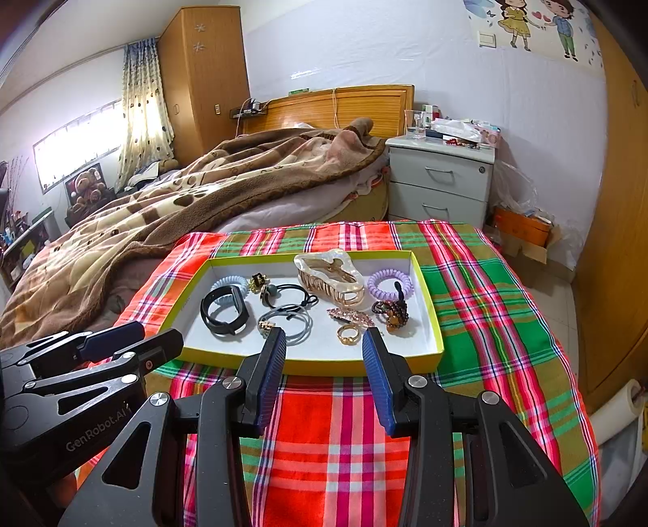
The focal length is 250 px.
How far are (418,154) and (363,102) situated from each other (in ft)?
2.081

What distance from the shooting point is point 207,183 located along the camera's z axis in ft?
3.096

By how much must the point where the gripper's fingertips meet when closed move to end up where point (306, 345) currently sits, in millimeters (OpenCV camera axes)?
(-17, 35, 107)

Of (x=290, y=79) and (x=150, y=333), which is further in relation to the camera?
(x=290, y=79)

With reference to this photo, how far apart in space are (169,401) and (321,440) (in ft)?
0.462

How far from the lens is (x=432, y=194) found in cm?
81.3

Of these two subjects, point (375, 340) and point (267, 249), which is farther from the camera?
point (267, 249)

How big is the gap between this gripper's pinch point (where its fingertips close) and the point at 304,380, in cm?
9.9

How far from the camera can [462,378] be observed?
18.4cm

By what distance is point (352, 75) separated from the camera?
46.15 inches

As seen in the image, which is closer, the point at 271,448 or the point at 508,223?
the point at 271,448

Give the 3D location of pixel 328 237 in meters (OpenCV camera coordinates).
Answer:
(0.010, -0.056, 0.396)

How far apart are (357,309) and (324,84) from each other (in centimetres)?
165.8

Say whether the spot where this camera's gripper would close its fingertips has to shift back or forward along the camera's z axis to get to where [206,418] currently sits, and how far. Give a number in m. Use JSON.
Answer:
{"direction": "back", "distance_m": 0.071}

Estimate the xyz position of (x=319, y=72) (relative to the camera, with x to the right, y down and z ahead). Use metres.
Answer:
(-0.017, -1.343, 1.281)

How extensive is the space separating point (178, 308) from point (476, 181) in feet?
2.890

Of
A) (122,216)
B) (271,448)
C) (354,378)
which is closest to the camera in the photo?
(271,448)

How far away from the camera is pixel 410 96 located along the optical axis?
0.950 metres

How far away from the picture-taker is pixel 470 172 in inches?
26.82

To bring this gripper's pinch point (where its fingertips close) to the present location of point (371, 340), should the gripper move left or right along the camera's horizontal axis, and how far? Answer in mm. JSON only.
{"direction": "right", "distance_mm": 21}

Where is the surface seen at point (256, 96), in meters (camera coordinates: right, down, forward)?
(-0.561, -1.509, 1.698)

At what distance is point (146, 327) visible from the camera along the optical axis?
0.270 metres

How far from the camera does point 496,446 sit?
0.042 meters

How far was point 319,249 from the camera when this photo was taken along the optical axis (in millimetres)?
366

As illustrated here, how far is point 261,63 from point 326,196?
1.781m

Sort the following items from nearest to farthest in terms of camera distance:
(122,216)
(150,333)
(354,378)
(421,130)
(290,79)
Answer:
(354,378) < (150,333) < (421,130) < (122,216) < (290,79)

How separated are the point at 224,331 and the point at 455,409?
234mm
